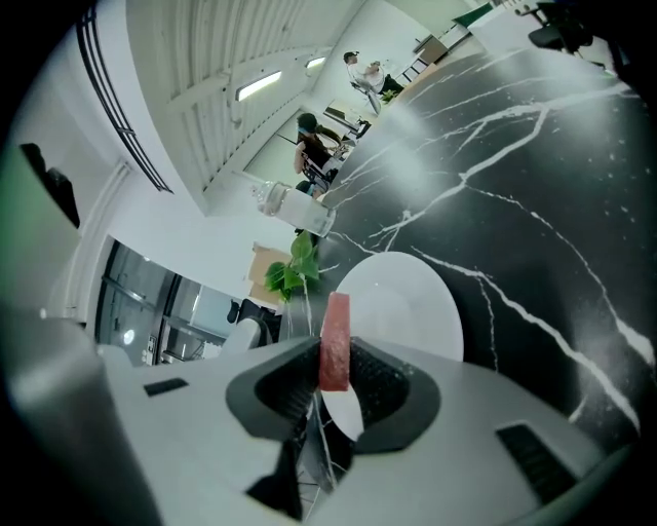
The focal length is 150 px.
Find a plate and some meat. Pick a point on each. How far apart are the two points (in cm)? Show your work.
Plate: at (411, 303), depth ≈ 9.8 cm
Meat: at (336, 327), depth ≈ 10.3 cm
Gap across the image ≈ 5.4 cm
Depth gap = 10.3 − 9.8 = 0.5 cm
Straight-line distance = √(gap across the image² + depth gap²) = √(5.4² + 0.5²) = 5.4 cm
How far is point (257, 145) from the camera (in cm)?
295.3
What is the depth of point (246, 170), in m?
2.959
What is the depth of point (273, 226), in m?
2.915
